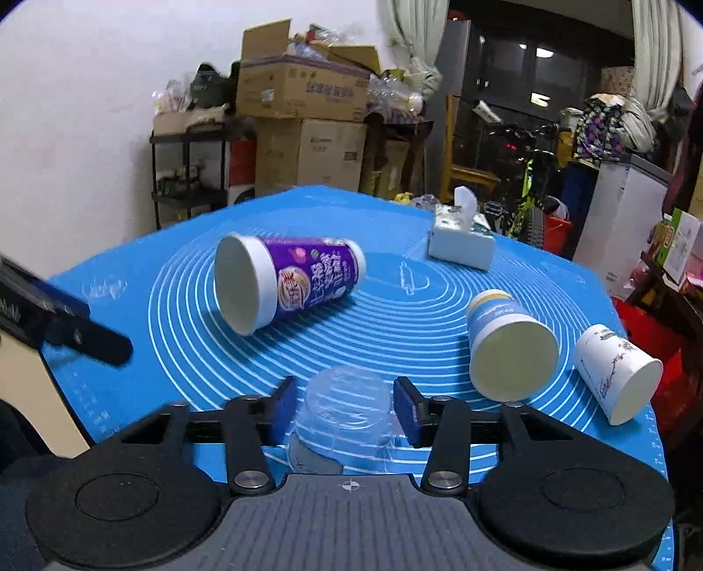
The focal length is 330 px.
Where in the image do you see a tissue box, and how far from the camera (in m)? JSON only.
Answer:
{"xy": [462, 242], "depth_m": 0.421}

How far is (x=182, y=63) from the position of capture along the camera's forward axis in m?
0.942

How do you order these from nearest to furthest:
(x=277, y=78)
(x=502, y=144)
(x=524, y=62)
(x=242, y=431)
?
(x=242, y=431) < (x=277, y=78) < (x=502, y=144) < (x=524, y=62)

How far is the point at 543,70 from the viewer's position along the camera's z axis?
2006mm

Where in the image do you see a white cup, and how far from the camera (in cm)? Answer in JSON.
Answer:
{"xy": [615, 374], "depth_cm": 19.3}

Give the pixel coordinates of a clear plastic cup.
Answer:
(344,410)

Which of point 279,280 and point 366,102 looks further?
point 366,102

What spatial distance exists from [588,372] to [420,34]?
212.1 cm

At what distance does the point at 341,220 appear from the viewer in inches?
21.32

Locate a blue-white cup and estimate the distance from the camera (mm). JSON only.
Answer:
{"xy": [505, 343], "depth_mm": 201}

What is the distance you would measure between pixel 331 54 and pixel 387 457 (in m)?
1.487

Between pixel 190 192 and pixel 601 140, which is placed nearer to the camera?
pixel 190 192

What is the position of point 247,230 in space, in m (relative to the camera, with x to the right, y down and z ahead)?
(-0.153, -0.116, 0.456)

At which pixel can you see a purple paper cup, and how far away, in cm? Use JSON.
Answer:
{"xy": [286, 283], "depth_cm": 23.3}

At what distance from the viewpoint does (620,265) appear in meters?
1.067

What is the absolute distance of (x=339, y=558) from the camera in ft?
0.125

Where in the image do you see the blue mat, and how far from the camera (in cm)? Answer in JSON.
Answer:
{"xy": [396, 334], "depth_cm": 28.4}

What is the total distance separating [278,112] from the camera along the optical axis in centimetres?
89.7

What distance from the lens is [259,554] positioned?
0.038 meters

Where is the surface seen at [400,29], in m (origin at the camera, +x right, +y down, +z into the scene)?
(0.309, -1.742, 1.471)

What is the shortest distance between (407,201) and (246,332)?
5.752 ft

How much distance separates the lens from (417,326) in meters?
0.299

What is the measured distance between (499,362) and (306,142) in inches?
41.43
